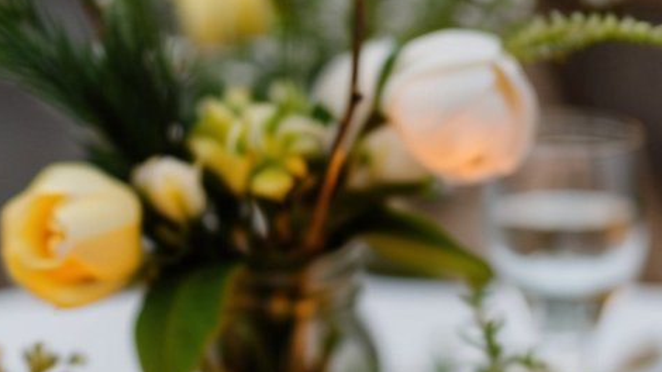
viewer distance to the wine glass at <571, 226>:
1.460 meters
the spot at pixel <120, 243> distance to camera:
1.166 meters
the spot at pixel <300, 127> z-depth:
1.193 meters
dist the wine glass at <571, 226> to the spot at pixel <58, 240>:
0.366 meters
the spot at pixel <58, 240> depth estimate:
1.160 meters
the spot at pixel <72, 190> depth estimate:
1.159 meters
